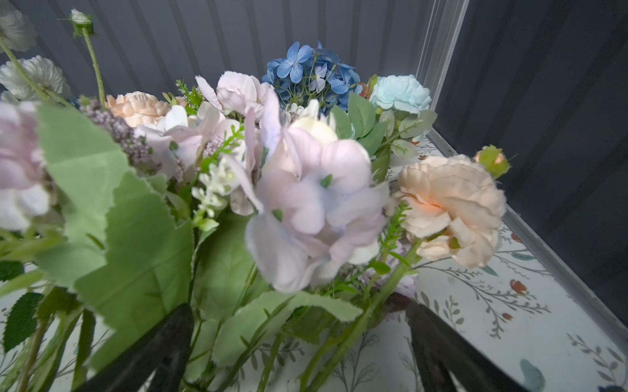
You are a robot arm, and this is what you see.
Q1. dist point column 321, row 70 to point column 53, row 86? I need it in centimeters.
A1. 28.9 cm

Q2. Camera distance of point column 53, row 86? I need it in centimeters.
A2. 22.6 cm

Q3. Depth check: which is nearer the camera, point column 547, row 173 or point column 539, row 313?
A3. point column 539, row 313

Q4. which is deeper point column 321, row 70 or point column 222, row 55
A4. point column 222, row 55

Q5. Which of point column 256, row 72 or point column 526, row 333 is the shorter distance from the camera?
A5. point column 526, row 333

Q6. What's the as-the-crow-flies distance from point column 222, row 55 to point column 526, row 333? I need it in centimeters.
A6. 49.1 cm

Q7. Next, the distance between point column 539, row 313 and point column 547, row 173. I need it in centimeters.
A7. 15.2 cm

